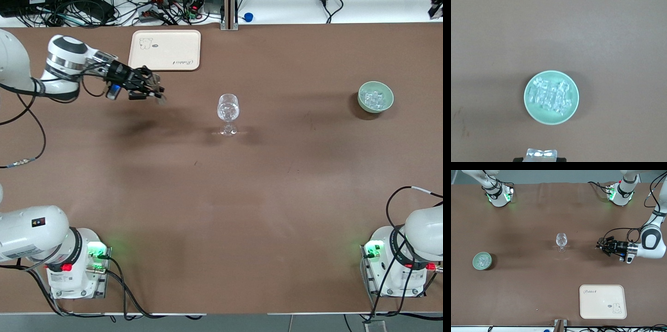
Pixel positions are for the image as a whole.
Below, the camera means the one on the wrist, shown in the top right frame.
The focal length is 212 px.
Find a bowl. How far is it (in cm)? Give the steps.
Location: (532, 109)
Edges: (524, 97), (579, 97)
Size in pixels = 579 - 524 = 55 px
True size ≈ 13.6 cm
Depth = focal length * true size / size in pixels = 212 * 13.6 / 55 = 52.4 cm
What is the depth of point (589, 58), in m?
0.55
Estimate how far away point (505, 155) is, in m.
0.60
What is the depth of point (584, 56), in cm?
55.1
